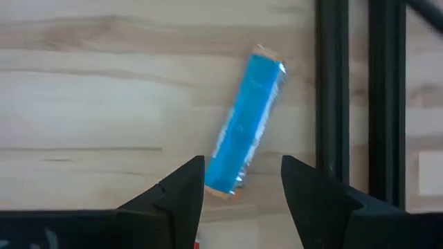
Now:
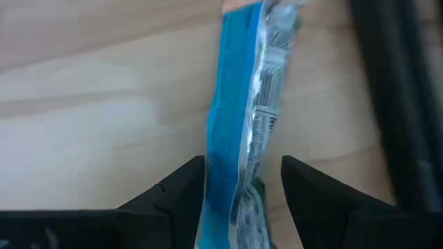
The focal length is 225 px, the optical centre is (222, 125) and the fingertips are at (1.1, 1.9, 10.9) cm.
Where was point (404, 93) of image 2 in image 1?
[332, 123]
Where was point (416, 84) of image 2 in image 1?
[339, 119]
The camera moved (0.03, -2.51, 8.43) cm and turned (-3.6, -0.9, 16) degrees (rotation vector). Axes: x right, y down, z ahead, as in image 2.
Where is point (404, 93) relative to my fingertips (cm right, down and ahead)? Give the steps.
Match in image 1: (332, 123)
Lens distortion: small
Corrected for the turn = (332, 123) rotated by (3.6, 0.9, -16) degrees = (330, 78)
Disparity in x = 330 - 404 = -74 px
Pixels from centre = 330 - 222 = 108 px
Depth = (focal length · move right - pixels from centre · move ahead) / disparity = (225 · 0.03 - 108 · 8.43) / (-74) = (6.75 - 910.44) / (-74) = -903.69 / (-74) = 12.2 cm
Right of the camera = (x - centre x) · depth / focal length = (404 - 222) · 12.2 / 225 = 9.9 cm
Down from the camera = (y - centre y) · depth / focal length = (93 - 125) · 12.2 / 225 = -1.7 cm
Offset = (right, down, depth) - fingertips = (9.9, -1.7, 12.2) - (1.1, 1.9, 10.9) = (8.8, -3.6, 1.3) cm
Would the fingertips close on that exact spot? no
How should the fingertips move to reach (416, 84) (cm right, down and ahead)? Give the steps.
Match in image 1: (339, 119)
Lens distortion: small
Corrected for the turn = (339, 119) rotated by (3.6, 0.9, -16) degrees = (336, 72)
Disparity in x = 336 - 416 = -80 px
Pixels from centre = 336 - 222 = 114 px
Depth = (focal length · move right - pixels from centre · move ahead) / disparity = (225 · 0.03 - 114 · 8.43) / (-80) = (6.75 - 961.02) / (-80) = -954.27 / (-80) = 11.9 cm
Right of the camera = (x - centre x) · depth / focal length = (416 - 222) · 11.9 / 225 = 10.3 cm
Down from the camera = (y - centre y) · depth / focal length = (84 - 125) · 11.9 / 225 = -2.2 cm
Offset = (right, down, depth) - fingertips = (10.3, -2.2, 11.9) - (1.1, 1.9, 10.9) = (9.2, -4.1, 1.0) cm
Would the fingertips close on that exact spot? no
